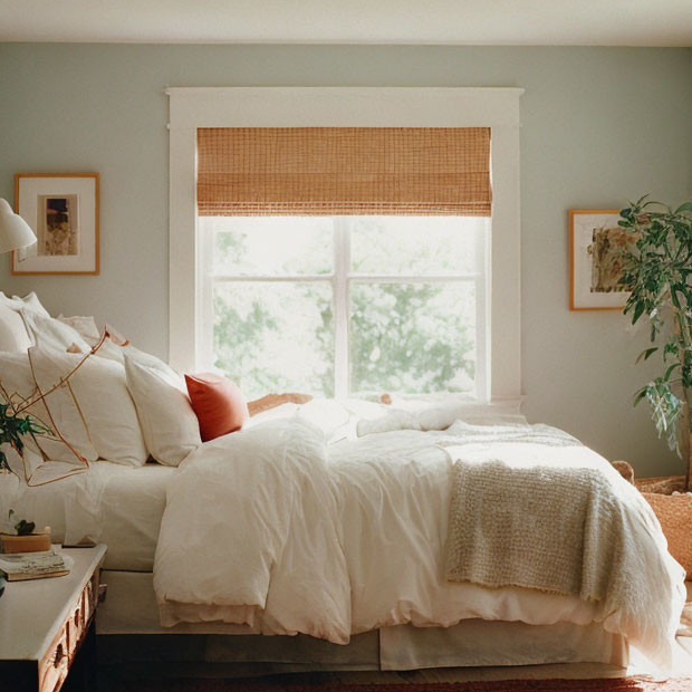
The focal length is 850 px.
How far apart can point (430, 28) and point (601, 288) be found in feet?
5.40

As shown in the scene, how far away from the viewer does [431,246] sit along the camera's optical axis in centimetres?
467

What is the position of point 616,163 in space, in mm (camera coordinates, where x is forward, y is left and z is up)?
(4623, -1477, 997)

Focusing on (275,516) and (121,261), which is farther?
(121,261)

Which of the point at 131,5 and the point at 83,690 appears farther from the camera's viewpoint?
the point at 131,5

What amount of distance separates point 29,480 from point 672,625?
7.11ft

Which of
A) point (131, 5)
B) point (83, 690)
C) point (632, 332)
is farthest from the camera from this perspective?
point (632, 332)

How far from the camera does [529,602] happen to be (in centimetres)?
282

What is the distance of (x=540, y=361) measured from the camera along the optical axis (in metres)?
4.63

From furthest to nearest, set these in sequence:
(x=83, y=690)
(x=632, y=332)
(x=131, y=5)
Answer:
(x=632, y=332), (x=131, y=5), (x=83, y=690)

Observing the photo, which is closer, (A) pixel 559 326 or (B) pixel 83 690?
(B) pixel 83 690

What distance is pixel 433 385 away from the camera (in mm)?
4691

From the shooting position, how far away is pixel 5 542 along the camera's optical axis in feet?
7.99

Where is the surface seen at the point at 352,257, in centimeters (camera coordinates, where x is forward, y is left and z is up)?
(465, -3, 49)

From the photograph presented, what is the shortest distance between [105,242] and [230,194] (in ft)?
2.34

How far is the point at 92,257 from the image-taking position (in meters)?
4.47

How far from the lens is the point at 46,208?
4451 mm

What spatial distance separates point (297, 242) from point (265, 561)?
92.0 inches

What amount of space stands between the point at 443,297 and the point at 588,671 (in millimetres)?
2258

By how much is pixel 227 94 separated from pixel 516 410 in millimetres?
2278

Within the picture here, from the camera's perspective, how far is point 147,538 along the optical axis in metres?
2.80

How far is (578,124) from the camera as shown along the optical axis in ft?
15.1

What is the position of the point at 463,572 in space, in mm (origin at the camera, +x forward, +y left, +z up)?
(2778, -384, -736)
